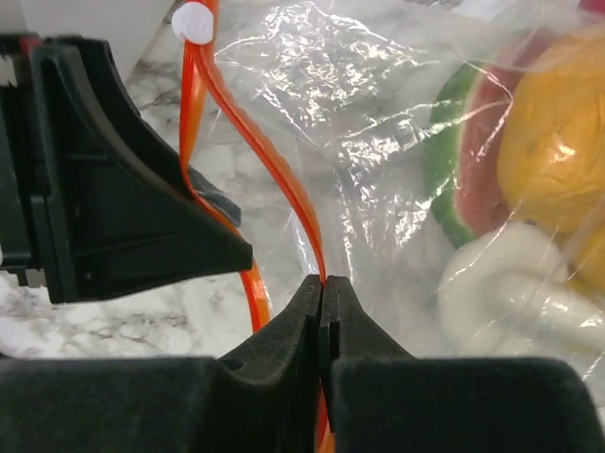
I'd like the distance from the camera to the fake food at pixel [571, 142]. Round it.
roughly 8 in

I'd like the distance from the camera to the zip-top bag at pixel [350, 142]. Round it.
roughly 12 in

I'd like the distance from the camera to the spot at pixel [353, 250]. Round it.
roughly 12 in

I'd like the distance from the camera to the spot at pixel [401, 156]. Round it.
roughly 12 in

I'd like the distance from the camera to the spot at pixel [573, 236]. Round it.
roughly 8 in

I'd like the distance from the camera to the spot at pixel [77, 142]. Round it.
roughly 7 in

